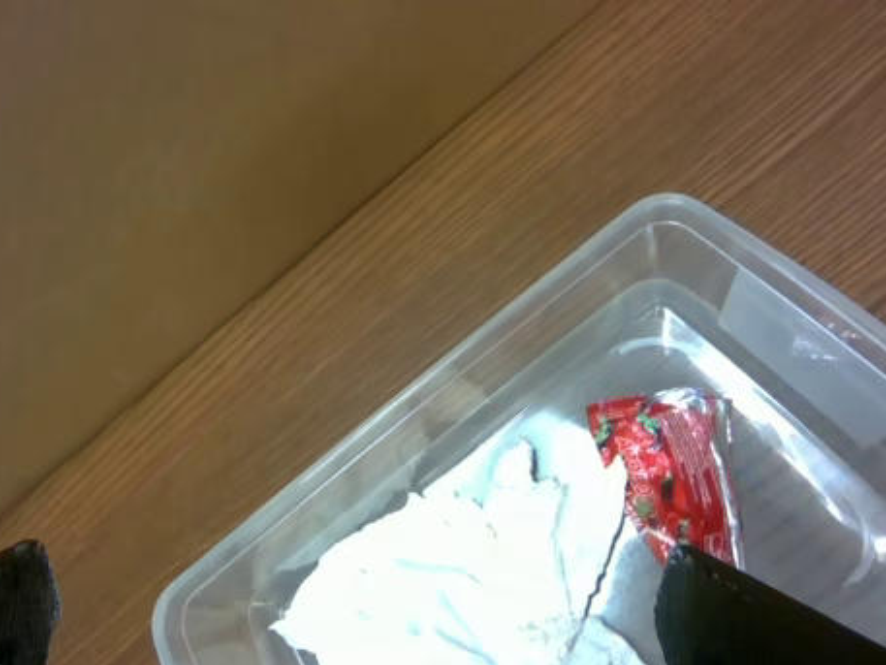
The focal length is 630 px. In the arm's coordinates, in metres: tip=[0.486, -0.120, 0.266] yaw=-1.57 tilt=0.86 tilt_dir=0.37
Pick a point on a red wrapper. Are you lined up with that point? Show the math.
Red wrapper: at (662, 429)
Spot straight below the gripper: (551, 581)
Offset right in the picture ≈ 0.060 m
Offset up in the picture ≈ 0.071 m
Picture right, in the arm's axes = (cos(yaw), sin(yaw)) = (cos(-1.57), sin(-1.57)) = (0.001, -1.000)
Picture up, in the arm's axes = (-sin(yaw), cos(yaw)) = (1.000, 0.001)
Move = offset right × picture right + offset up × picture up = 0.060 × (0.001, -1.000) + 0.071 × (1.000, 0.001) = (0.071, -0.060) m
New position = tip + move = (0.486, -0.120) + (0.071, -0.060) = (0.557, -0.180) m
Length of the move = √(0.071² + (-0.060)²) = 0.093 m
Lined up (within 0.02 m)? 0.093 ≥ 0.02, so no
